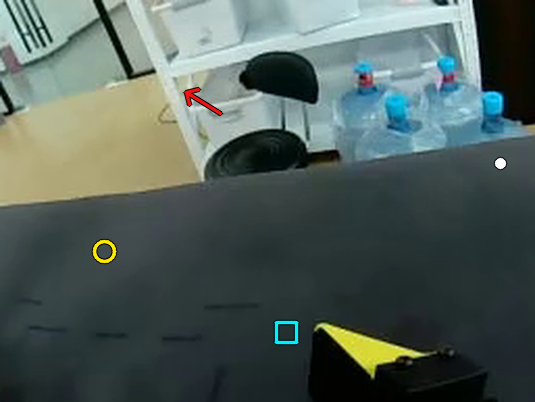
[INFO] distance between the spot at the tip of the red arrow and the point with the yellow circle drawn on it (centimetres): 133
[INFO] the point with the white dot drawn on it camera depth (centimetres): 39
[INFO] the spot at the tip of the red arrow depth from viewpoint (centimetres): 167
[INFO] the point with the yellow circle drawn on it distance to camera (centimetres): 44
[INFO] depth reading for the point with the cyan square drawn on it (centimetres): 31
